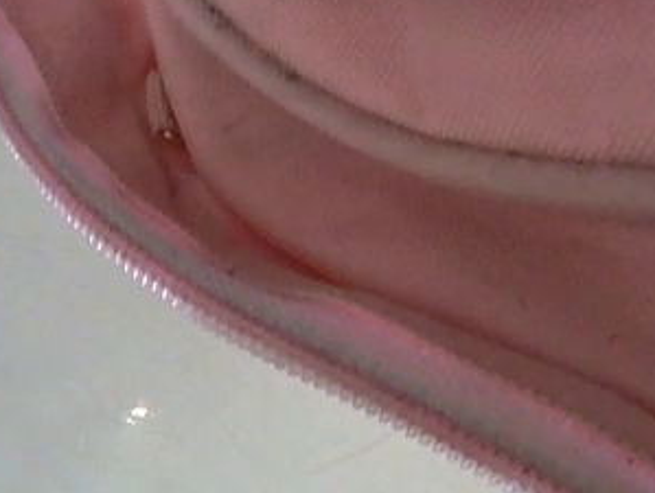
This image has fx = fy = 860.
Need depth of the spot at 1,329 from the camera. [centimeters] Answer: 21.9 cm.
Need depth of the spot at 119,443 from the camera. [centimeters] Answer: 20.9 cm.
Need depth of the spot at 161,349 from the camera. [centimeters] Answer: 19.7 cm.
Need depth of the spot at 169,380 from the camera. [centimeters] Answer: 19.8 cm.
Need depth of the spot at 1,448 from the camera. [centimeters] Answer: 22.8 cm.
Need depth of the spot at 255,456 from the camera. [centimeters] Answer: 19.1 cm.
